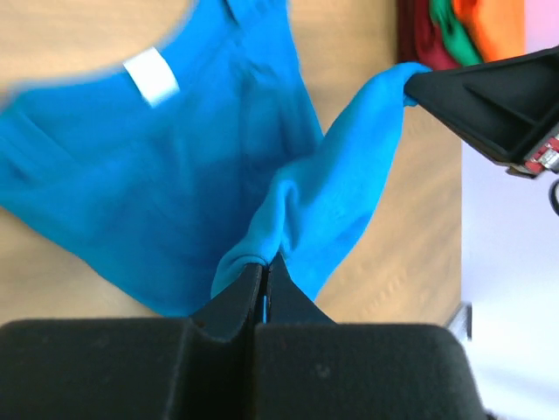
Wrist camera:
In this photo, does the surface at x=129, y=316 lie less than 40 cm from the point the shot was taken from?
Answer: yep
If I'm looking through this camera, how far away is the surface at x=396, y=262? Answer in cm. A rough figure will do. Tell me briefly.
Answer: Around 50 cm.
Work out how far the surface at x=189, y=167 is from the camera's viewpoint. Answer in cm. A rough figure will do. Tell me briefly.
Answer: Maybe 24 cm.
